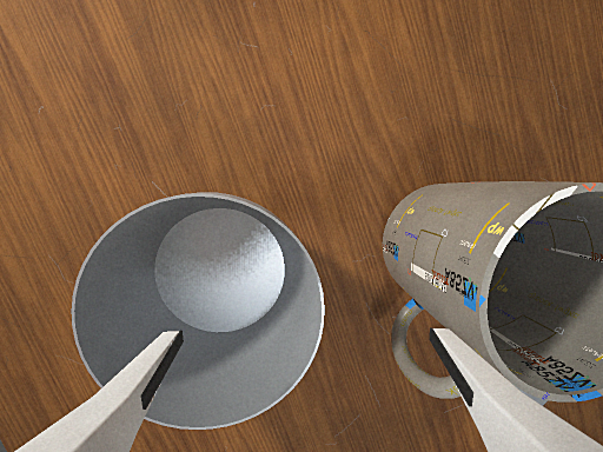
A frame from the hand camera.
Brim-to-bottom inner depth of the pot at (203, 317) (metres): 0.083 m
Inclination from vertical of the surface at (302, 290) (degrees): 10 degrees
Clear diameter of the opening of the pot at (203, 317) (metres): 0.115 m
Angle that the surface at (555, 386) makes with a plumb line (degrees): 0 degrees
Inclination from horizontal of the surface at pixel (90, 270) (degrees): 89 degrees
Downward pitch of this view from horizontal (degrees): 80 degrees
